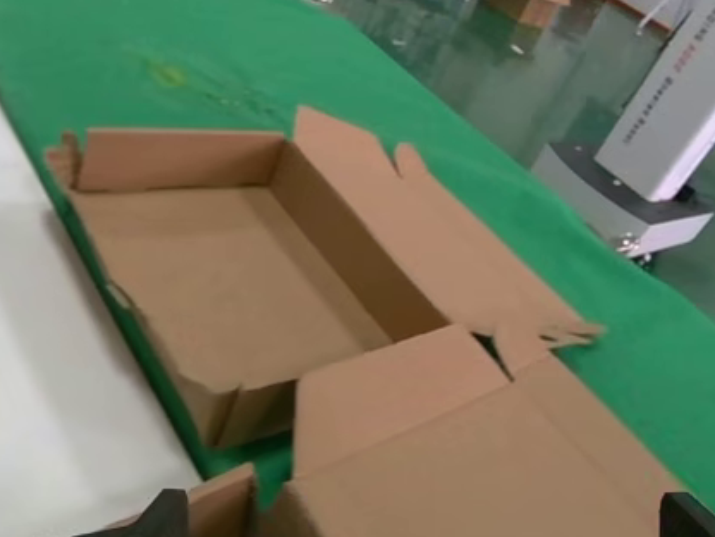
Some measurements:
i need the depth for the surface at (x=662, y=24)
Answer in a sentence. That's 628.0 cm.
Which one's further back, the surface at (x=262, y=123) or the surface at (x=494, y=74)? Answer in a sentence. The farther one is the surface at (x=494, y=74).
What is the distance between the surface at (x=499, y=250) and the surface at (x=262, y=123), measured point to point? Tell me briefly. Roughly 28.1 cm in a straight line.
